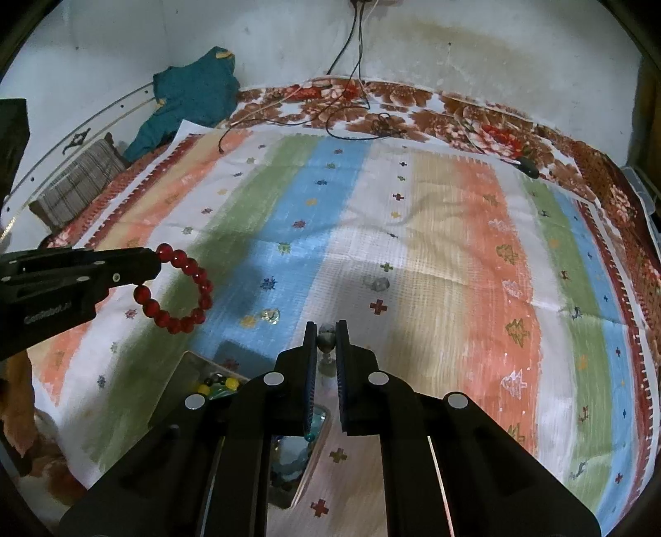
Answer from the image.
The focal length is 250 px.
Estimate the distance between the camera and pixel (270, 219). A rough figure will do. Answer in a sentence.
The distance between the camera and pixel (270, 219) comes out to 395 mm.

Could you estimate how far pixel (318, 63) is from the camera? A rough figure will do. Answer in a sentence.
The distance between the camera and pixel (318, 63) comes out to 711 mm.

How far back from the lens is pixel (263, 79)? A rough figure will do. Tell me briefly.
The z-distance from the camera to pixel (263, 79) is 801 mm.

